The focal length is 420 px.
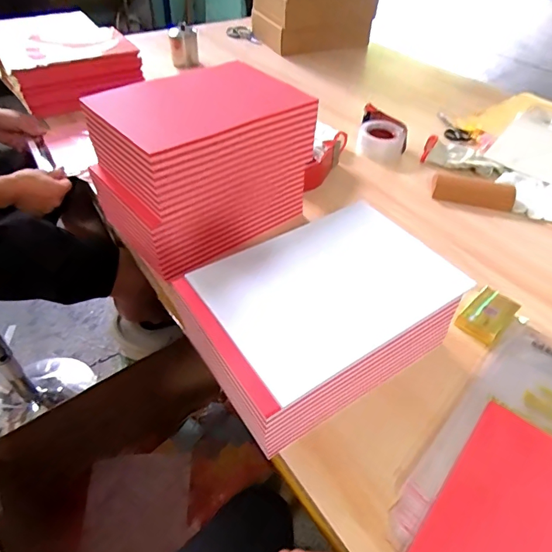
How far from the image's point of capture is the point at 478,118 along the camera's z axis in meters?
1.078

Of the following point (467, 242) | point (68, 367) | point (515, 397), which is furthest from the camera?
point (68, 367)

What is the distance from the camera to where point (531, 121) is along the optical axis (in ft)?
3.378

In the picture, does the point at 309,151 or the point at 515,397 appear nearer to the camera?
the point at 515,397

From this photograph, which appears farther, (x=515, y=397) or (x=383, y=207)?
(x=383, y=207)

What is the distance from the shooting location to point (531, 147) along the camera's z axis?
94.9 centimetres

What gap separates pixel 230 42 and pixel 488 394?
1414mm

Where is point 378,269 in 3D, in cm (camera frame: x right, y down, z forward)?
(12.9, -0.8, 52.9)

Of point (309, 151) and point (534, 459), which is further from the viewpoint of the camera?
point (309, 151)

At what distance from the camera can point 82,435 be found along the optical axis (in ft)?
2.868

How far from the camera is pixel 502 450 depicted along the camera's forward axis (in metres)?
0.460

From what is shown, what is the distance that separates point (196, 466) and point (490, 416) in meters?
0.828

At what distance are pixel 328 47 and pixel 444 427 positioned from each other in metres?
1.303

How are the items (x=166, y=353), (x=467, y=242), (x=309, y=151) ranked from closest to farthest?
(x=309, y=151)
(x=467, y=242)
(x=166, y=353)

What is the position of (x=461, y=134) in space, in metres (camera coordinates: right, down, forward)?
(0.444, -0.339, 1.013)

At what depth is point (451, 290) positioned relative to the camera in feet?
1.693

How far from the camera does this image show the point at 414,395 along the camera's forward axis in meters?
0.531

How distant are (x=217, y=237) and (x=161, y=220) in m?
0.115

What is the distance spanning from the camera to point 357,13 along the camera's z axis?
1.371 m

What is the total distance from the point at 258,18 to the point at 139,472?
1.445m

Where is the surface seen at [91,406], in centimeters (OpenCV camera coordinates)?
(-38.3, 27.0, 87.2)

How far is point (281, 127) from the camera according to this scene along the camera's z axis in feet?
2.087

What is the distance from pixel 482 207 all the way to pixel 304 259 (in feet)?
1.610
